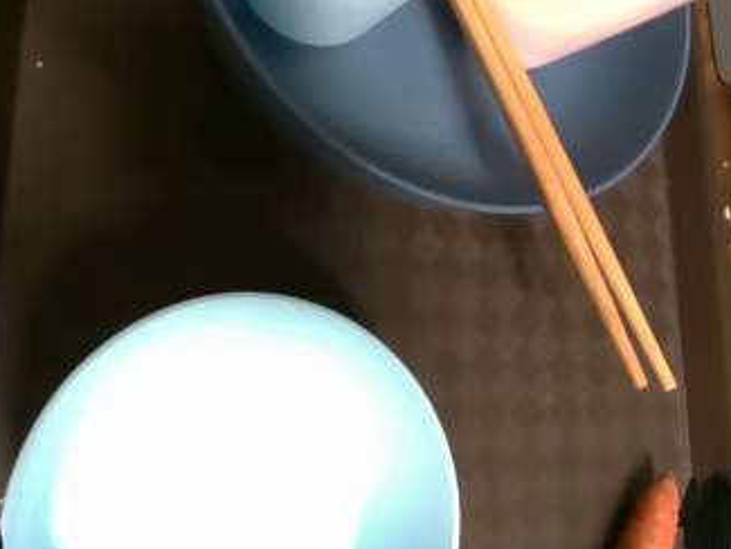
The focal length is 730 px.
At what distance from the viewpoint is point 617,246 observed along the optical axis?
0.314 metres

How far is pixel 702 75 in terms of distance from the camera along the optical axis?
1.168 ft

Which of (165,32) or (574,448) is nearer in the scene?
(165,32)

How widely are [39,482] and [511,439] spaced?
165 mm

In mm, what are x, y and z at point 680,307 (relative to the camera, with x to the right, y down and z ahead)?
(137, 14, 324)

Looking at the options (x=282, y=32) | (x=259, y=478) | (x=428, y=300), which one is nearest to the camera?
(x=259, y=478)

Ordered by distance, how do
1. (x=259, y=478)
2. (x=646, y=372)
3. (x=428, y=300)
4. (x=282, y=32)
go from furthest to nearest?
(x=646, y=372) > (x=428, y=300) > (x=282, y=32) > (x=259, y=478)

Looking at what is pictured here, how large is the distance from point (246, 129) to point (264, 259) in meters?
0.046

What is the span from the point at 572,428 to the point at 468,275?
73 mm

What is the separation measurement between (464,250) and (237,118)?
0.322 feet

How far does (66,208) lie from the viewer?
0.220 meters

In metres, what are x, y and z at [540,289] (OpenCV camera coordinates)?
(0.069, 0.006, 0.293)

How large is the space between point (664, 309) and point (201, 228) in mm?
203

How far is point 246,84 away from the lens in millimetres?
236

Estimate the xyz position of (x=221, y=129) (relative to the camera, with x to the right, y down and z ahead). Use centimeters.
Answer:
(-4.9, -4.9, 24.6)

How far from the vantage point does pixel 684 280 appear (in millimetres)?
328

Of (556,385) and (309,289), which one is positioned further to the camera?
(556,385)

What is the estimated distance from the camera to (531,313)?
0.289 meters

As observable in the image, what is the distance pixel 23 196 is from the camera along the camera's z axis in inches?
8.47

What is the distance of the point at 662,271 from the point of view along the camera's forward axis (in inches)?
12.74

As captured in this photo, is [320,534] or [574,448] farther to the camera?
[574,448]

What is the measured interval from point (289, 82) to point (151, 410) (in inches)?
4.72

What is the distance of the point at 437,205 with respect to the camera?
226 mm
